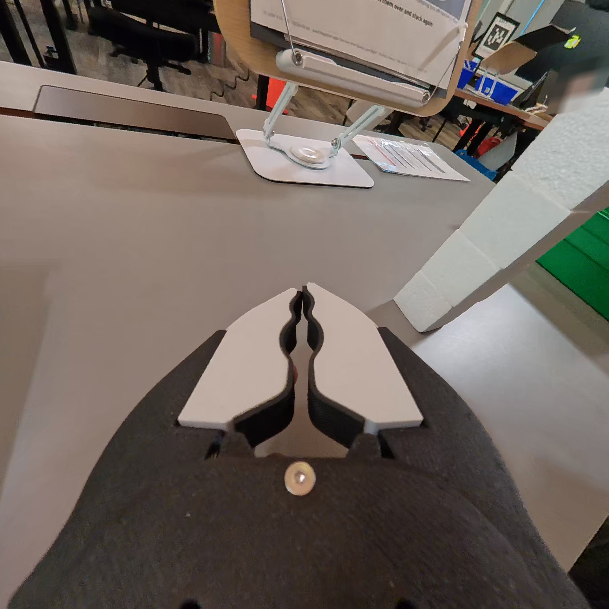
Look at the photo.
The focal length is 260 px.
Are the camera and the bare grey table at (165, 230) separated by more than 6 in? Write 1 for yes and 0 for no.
1
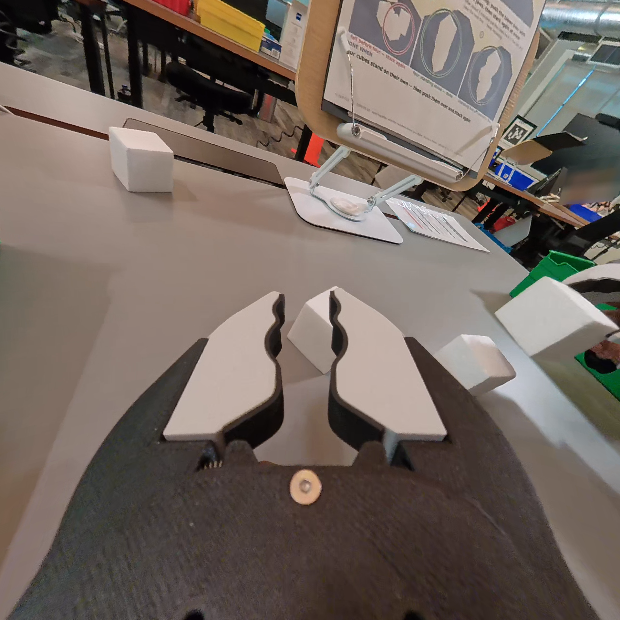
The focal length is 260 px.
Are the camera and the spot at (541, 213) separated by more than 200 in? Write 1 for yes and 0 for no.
0
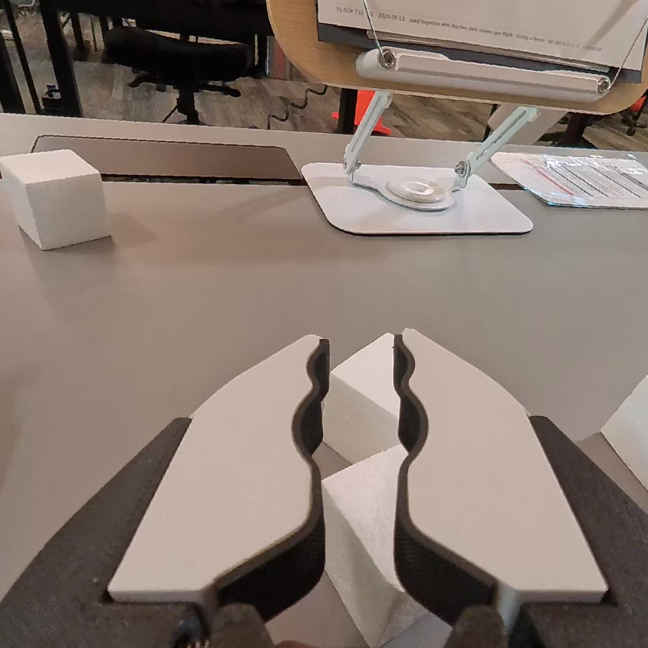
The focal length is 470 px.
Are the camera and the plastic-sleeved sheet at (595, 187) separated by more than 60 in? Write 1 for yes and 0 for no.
0
